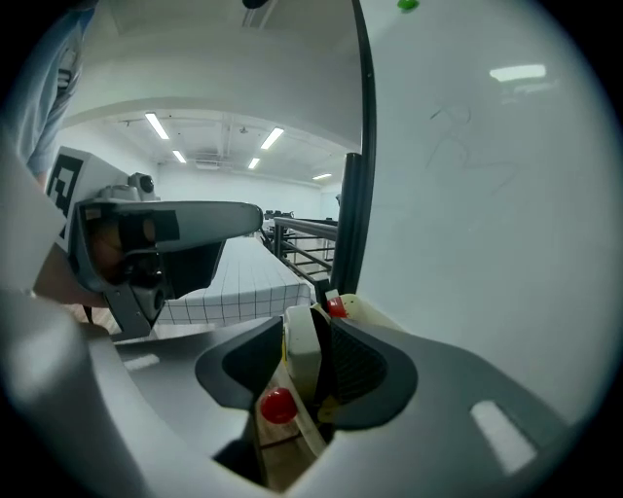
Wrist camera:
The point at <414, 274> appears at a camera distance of 11 cm.
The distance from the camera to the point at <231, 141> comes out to 364 cm.
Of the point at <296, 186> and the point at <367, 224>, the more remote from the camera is the point at <296, 186>.
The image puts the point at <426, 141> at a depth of 9 cm.
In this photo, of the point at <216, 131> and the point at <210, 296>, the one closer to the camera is the point at <210, 296>.
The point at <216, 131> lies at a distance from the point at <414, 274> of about 521 cm.
